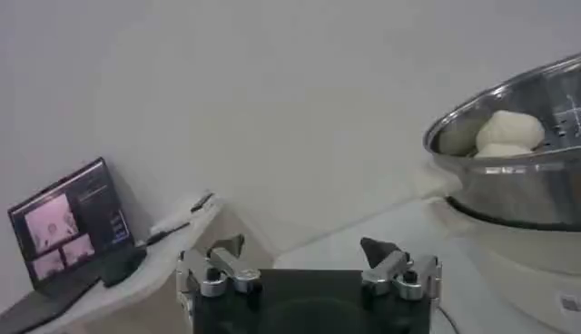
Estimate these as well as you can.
1. At what distance from the camera does the point at (478, 100) appear? Give it in centimetres. Number only.
44.1
2. Compute the depth of the point at (393, 26) in camera coordinates. Give it in centimetres. Number only.
63.5
3. In three-dimensional space, how far apart are the point at (55, 301) and the point at (478, 100)? Give it in centimetres. Number only.
87.2
4. Quick check: how far is the point at (534, 37) from the point at (328, 205)? Give it in centimetres. Number only.
55.7
5. The point at (534, 37) — depth? Give it in centimetres. Number only.
59.9
